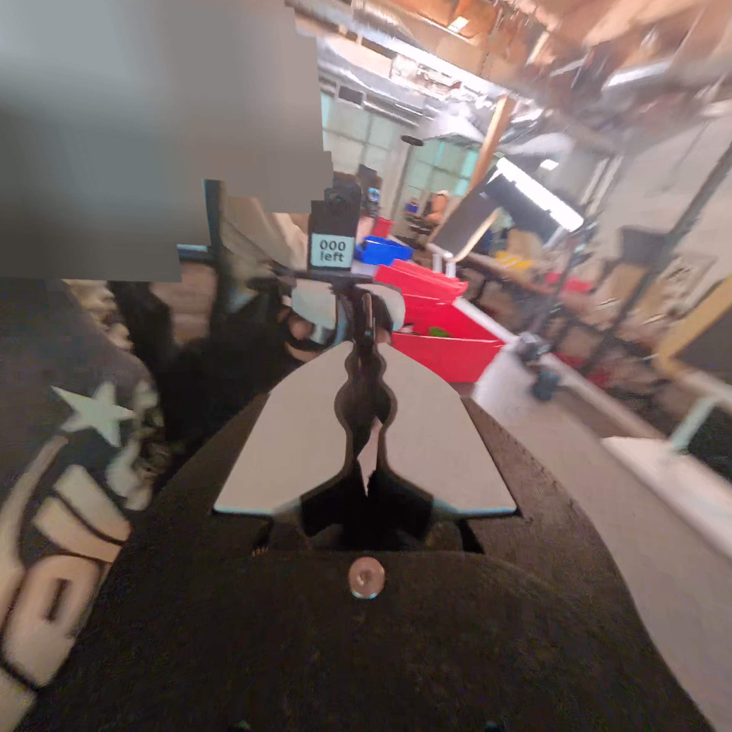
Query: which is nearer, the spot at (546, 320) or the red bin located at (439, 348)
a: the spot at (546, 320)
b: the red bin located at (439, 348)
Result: b
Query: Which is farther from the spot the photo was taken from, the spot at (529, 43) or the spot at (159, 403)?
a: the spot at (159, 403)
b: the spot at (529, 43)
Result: b
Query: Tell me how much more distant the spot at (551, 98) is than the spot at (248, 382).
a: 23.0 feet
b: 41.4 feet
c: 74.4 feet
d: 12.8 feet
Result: d
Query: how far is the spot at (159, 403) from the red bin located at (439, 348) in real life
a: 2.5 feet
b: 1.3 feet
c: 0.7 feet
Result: b
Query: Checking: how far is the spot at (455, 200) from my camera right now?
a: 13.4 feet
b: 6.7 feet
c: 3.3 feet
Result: a
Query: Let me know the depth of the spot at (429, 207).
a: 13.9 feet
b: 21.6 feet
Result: a
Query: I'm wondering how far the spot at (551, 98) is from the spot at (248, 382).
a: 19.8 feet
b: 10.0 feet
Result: a
